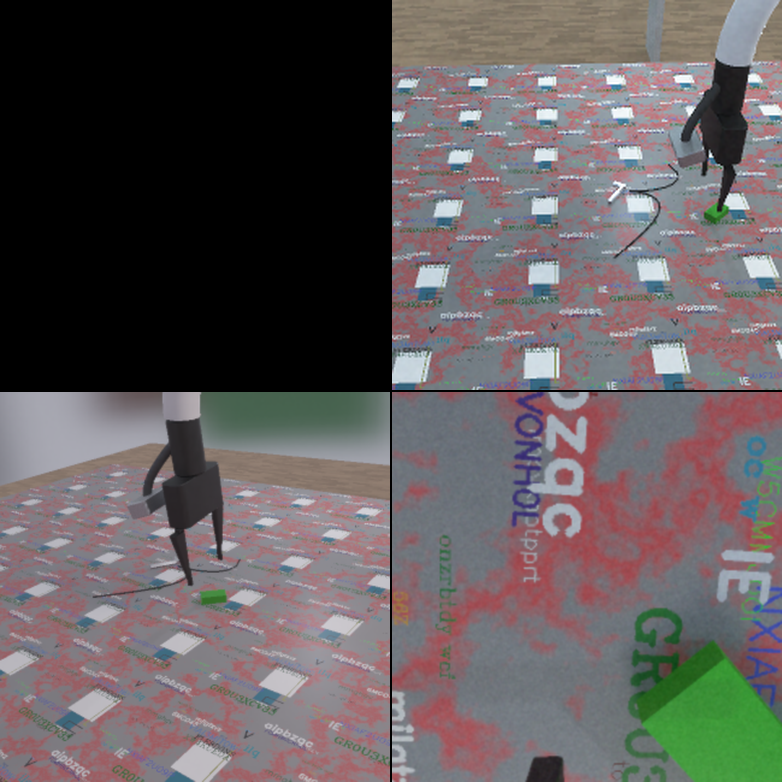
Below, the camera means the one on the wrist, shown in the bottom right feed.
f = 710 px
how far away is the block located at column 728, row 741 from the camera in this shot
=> around 0.148 m
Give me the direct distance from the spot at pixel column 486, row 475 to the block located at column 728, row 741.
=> around 0.075 m
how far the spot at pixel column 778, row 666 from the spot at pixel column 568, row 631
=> around 0.048 m
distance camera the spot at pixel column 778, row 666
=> around 0.158 m
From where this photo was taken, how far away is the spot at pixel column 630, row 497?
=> around 0.148 m
